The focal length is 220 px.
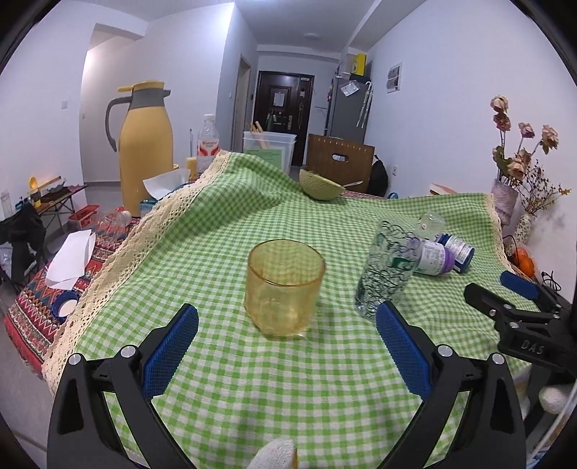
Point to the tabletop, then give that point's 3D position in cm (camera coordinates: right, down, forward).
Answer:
[325, 397], at (3.6, 14.4, 16.7)

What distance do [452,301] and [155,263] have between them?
48.8 cm

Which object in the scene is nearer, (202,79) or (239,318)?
(239,318)

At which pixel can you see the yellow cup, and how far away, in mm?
[283, 289], 182 mm

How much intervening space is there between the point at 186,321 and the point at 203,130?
0.579m

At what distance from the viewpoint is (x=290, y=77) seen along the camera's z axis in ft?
12.344

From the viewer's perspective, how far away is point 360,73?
242.3 cm

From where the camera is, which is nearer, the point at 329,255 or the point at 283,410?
the point at 283,410

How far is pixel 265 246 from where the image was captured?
0.762 ft

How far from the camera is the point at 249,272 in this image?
0.199 meters

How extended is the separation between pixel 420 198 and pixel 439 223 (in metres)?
0.308

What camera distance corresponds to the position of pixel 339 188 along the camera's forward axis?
1.948ft

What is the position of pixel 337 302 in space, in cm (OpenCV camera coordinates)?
(6.9, 8.0, 28.5)

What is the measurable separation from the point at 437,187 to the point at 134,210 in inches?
38.41

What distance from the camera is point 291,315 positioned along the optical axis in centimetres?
20.1

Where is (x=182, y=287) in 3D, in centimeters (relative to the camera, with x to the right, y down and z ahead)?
(-13.8, 6.1, 27.0)

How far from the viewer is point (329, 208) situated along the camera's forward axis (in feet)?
1.901

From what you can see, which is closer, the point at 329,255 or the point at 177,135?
the point at 329,255

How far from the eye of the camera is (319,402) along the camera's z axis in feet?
0.537
